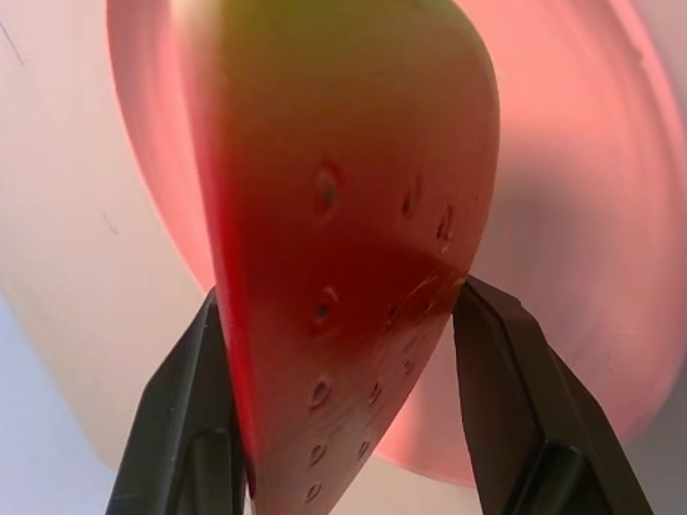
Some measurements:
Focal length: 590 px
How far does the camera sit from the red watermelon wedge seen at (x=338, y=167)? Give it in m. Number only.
0.066
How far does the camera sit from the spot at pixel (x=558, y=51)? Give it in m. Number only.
0.120
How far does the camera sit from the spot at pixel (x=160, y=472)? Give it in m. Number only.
0.076
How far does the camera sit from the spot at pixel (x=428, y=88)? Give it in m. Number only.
0.074
